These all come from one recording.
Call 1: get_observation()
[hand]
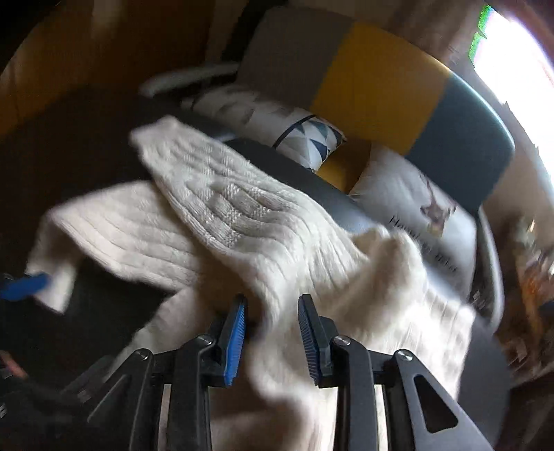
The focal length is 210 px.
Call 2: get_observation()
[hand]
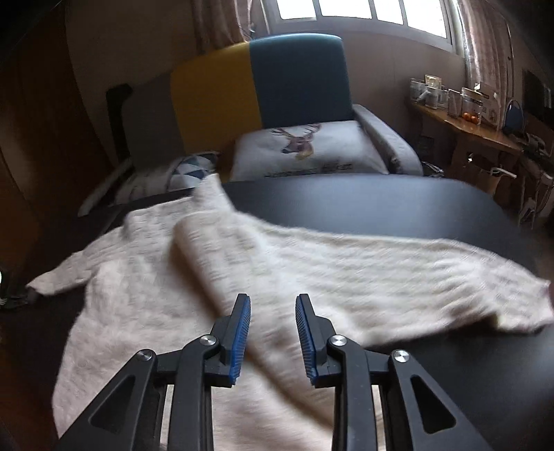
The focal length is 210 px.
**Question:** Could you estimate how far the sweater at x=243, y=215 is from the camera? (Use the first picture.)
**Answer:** roughly 175mm

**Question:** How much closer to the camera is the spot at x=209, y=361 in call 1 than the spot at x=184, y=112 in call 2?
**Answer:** 690mm

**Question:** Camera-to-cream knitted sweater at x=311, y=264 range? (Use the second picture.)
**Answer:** roughly 241mm

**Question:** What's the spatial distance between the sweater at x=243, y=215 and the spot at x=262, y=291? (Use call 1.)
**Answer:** roughly 75mm

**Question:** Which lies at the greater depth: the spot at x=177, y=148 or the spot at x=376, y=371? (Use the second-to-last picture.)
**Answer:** the spot at x=177, y=148

